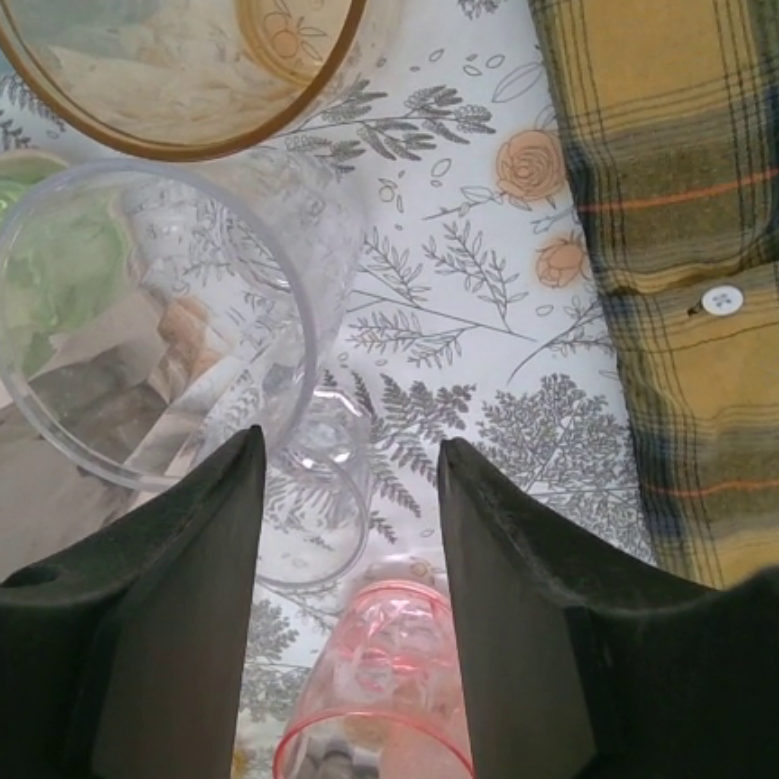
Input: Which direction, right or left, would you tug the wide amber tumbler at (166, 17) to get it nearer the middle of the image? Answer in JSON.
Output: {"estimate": "right"}
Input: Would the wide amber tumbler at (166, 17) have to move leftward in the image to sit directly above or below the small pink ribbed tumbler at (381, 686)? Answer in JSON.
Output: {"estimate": "no"}
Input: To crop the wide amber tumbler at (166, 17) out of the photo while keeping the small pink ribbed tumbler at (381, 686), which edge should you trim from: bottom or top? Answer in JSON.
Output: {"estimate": "top"}
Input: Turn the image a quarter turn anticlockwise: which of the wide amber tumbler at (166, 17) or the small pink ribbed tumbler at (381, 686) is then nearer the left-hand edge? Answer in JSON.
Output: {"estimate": "the wide amber tumbler"}
